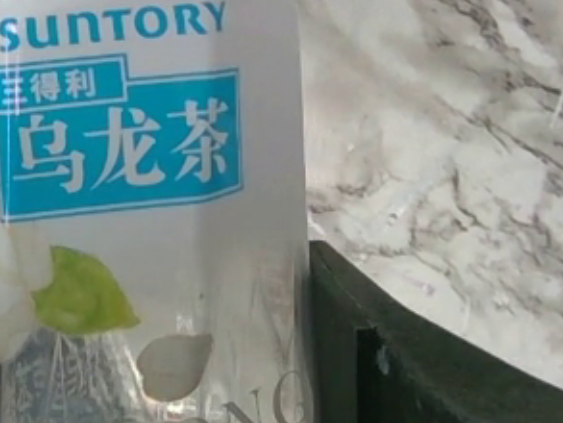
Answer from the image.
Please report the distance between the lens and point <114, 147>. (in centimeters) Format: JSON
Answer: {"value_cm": 10}
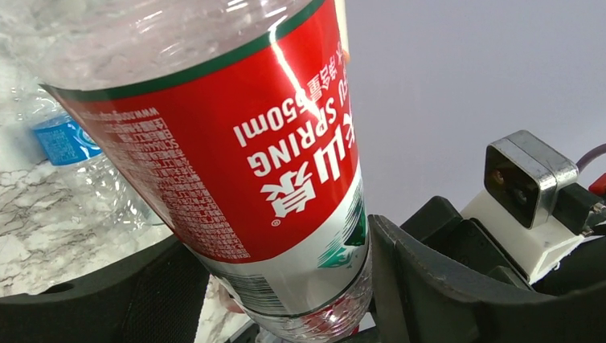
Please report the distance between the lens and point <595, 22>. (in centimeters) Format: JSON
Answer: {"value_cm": 61}
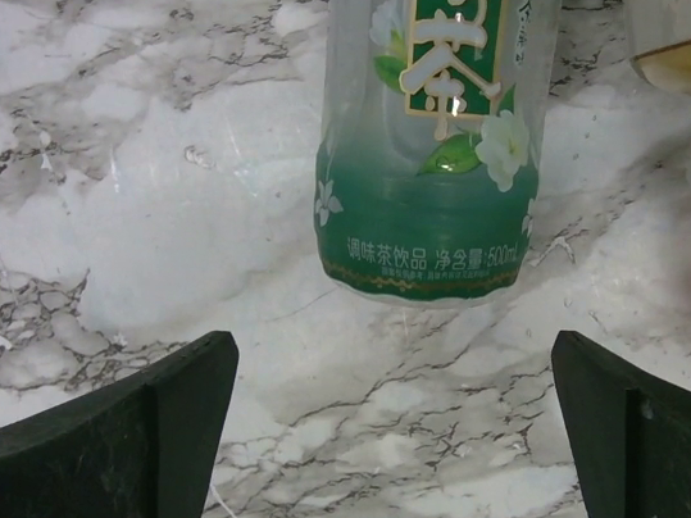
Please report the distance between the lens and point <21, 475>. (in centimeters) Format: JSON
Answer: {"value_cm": 7}
